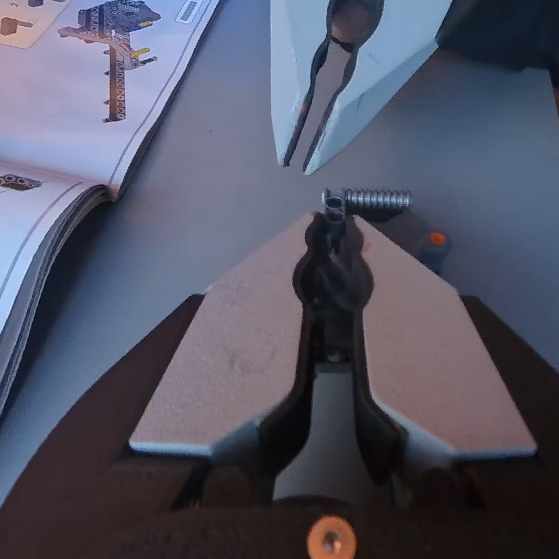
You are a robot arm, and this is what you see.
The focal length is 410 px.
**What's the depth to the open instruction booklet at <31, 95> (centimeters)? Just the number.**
23.1

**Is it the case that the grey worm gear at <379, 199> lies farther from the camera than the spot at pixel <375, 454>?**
yes

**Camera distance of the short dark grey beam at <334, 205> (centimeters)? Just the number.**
14.8

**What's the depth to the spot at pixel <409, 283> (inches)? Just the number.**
3.7

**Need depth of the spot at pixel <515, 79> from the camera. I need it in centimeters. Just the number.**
27.3

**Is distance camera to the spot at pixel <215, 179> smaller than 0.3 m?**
yes

